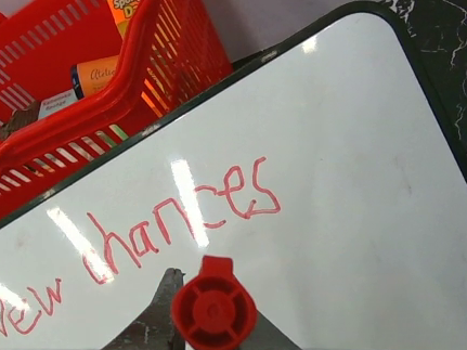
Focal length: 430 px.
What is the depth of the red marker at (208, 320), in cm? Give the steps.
Physical span ≈ 1.4 cm
Edge pixels: (190, 345), (237, 281)
Span in the image = √((237 - 190)² + (345 - 281)²) = 79 px
Distance = focal length · physical span / span in the image = 430 · 1.4 / 79 = 7.6 cm
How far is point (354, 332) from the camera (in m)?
0.250
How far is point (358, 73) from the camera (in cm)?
23.6
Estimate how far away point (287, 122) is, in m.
0.249
